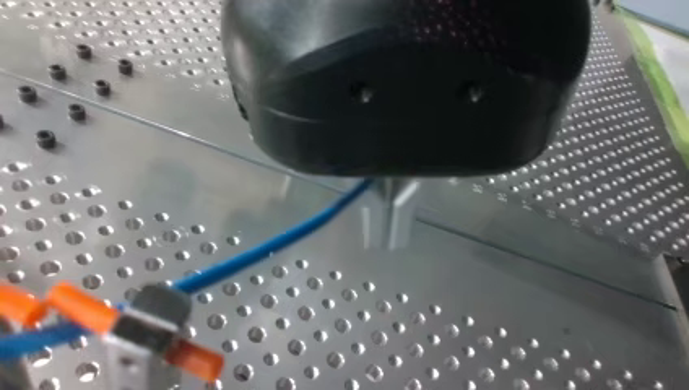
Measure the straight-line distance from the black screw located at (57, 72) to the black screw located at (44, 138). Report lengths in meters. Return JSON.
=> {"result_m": 0.066}
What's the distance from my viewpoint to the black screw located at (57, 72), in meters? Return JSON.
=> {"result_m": 0.319}
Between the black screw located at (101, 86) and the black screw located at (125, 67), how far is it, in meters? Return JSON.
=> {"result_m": 0.028}
